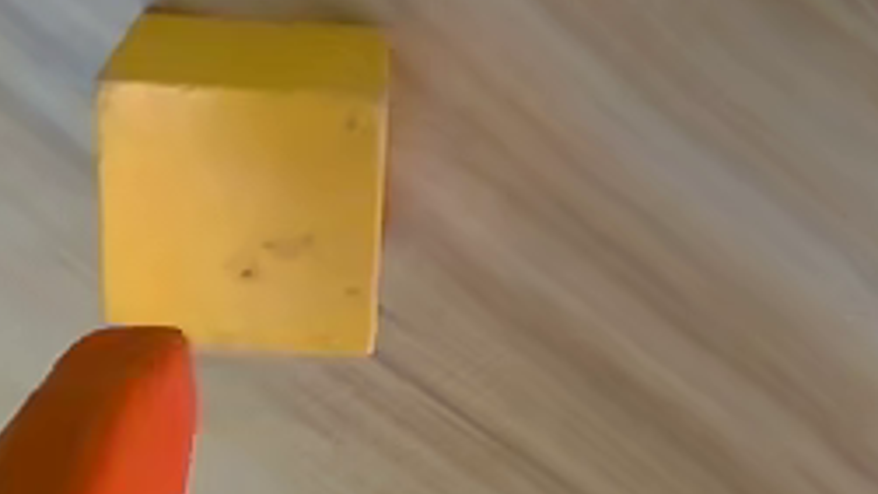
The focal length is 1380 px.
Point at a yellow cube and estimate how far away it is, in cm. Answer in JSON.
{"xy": [243, 127], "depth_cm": 18.6}
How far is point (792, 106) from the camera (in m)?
0.23
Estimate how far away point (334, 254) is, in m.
0.20
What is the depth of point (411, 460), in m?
0.25
